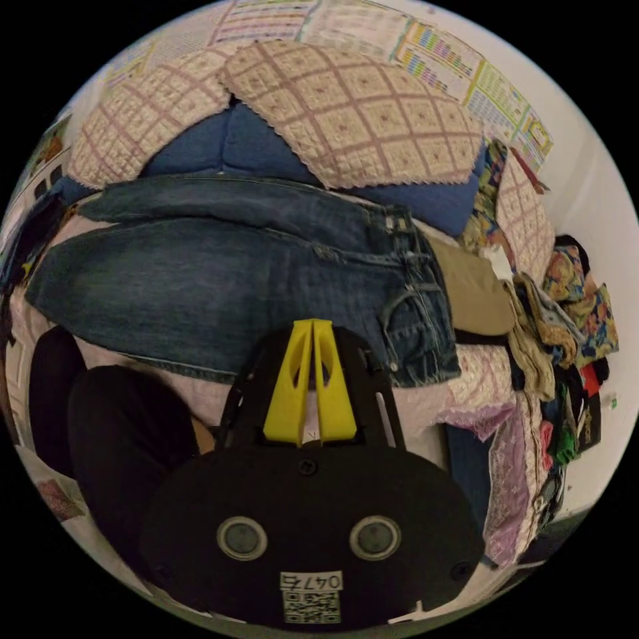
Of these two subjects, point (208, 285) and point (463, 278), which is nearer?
point (208, 285)

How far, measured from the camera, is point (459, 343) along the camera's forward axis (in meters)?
0.480

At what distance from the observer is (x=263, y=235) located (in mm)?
472

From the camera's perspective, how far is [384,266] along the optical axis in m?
0.493

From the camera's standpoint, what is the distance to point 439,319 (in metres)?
0.399

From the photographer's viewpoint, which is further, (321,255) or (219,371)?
(321,255)

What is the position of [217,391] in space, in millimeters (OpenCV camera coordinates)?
(-182, 125, 299)

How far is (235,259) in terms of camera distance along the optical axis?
40.6cm

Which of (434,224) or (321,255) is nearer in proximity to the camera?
(321,255)

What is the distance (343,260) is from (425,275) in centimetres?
23.3

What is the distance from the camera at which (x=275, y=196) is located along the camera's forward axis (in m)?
0.598

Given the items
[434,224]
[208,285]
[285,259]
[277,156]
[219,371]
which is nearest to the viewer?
[219,371]

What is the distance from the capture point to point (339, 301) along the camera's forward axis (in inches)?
16.46

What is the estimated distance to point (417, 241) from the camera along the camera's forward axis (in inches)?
20.16

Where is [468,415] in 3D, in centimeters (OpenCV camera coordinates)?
(60.0, 37.3, 54.8)

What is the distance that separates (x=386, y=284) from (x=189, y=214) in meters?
0.616

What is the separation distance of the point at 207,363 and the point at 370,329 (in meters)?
0.333

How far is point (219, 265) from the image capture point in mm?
387

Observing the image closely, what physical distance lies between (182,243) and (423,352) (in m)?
0.646

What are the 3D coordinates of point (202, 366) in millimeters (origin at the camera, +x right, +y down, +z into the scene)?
(-205, 79, 290)

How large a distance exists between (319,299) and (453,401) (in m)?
0.511

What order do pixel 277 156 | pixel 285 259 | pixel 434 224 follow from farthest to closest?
1. pixel 434 224
2. pixel 277 156
3. pixel 285 259

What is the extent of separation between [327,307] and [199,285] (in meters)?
0.284
